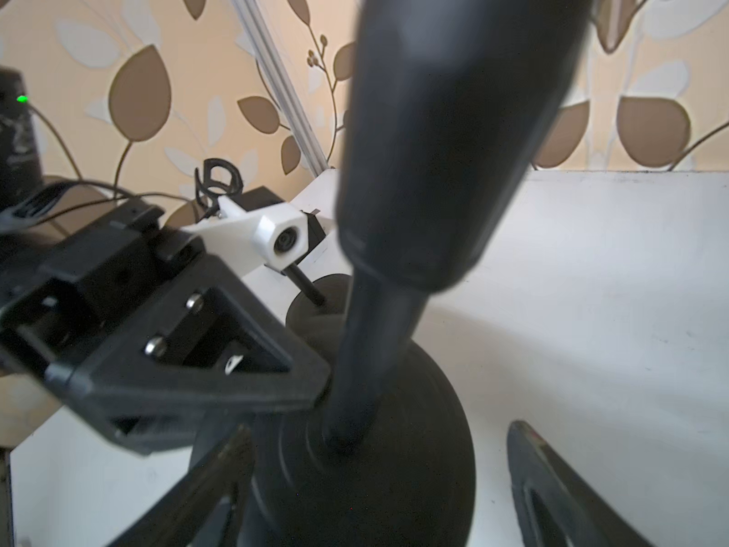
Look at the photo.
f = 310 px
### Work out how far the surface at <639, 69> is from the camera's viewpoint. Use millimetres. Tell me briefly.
Around 342 mm.

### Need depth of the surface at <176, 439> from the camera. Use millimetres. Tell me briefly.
I'd estimate 146 mm.

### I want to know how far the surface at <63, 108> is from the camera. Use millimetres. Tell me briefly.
Approximately 472 mm.

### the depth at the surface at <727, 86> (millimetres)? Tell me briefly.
I'd say 314 mm.

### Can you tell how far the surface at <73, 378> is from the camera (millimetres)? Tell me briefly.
It's 116 mm away.

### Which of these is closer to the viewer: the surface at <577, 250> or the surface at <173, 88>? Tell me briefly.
The closer one is the surface at <577, 250>.

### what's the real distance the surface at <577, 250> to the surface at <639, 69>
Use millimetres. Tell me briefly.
Approximately 214 mm.

